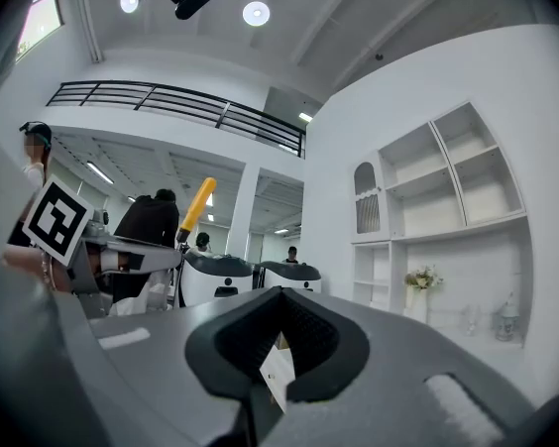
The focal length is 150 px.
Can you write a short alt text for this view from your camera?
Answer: A robot gripper's view of a bright, high-ceilinged room with white shelves, a black balcony railing and several people in the background.
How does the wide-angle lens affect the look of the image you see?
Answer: Curved distortion with dark corners
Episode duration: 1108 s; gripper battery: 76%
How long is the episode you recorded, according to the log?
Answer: The episode lasts 1108 s.
Compared with the point located at [197, 204], is the point at [272, 226] closer to the camera?
Answer: No
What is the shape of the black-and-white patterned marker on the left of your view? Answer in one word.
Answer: Square
